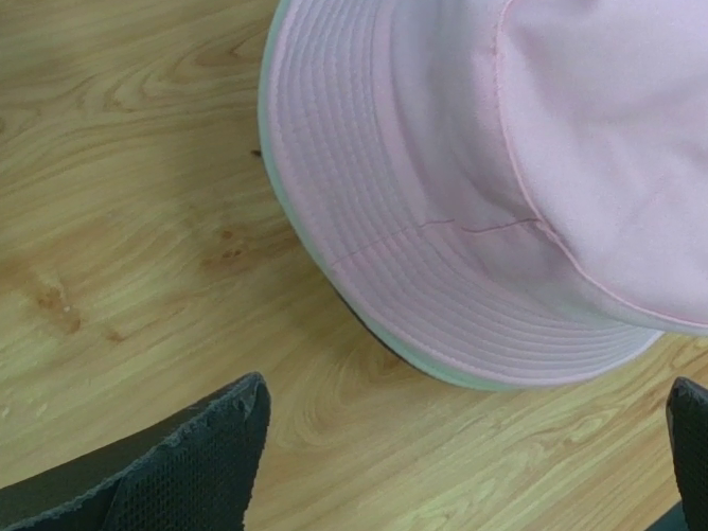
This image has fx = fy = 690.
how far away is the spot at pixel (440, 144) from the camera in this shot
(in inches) 8.5 in
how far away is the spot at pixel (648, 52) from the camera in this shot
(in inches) 7.0 in
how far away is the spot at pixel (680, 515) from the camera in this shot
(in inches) 16.2 in
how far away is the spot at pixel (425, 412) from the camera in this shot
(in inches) 15.5 in
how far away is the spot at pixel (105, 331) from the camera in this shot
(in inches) 14.9 in
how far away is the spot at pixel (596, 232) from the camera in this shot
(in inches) 7.5 in
